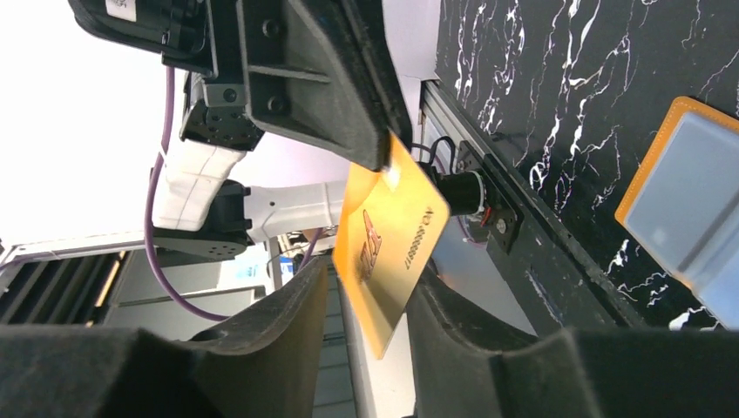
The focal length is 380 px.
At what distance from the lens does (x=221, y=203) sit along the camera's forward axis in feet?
1.540

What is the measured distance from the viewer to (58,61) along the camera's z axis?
620 mm

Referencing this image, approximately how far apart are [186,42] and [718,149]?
32.1 cm

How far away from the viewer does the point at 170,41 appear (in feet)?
0.730

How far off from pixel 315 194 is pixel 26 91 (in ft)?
1.866

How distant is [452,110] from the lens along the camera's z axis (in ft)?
2.134

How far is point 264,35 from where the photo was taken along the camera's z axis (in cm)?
14.9

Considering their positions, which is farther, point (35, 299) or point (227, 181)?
point (35, 299)

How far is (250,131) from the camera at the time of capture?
0.292 metres

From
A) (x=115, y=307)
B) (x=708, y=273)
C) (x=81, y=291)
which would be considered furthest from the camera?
(x=115, y=307)

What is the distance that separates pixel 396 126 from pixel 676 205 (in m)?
0.237

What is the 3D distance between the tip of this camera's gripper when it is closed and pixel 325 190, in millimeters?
361

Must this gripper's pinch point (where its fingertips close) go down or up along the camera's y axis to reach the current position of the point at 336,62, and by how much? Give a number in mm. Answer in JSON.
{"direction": "up", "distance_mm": 67}

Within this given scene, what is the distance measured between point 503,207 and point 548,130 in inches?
5.36

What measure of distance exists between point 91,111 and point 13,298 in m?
2.558

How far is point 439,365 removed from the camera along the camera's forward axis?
7.5 cm

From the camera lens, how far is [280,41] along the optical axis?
0.152 m

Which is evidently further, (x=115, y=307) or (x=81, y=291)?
(x=115, y=307)

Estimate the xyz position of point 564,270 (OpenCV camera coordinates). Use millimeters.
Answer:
(204, 60, 395)

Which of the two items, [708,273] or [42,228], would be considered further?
[42,228]

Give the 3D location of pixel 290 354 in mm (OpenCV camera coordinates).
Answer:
(-17, 30, 79)

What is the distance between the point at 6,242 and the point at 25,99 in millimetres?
371

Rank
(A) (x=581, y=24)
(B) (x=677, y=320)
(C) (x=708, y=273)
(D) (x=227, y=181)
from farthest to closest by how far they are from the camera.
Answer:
(D) (x=227, y=181) > (A) (x=581, y=24) > (B) (x=677, y=320) > (C) (x=708, y=273)

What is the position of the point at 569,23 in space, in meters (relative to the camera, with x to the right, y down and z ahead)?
(0.181, -0.171, 0.339)

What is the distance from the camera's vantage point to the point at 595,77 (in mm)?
315

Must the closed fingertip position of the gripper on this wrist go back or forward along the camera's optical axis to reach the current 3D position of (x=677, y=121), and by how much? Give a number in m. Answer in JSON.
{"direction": "forward", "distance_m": 0.095}

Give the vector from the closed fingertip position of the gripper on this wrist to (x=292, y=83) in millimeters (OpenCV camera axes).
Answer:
(-30, -73, 7)
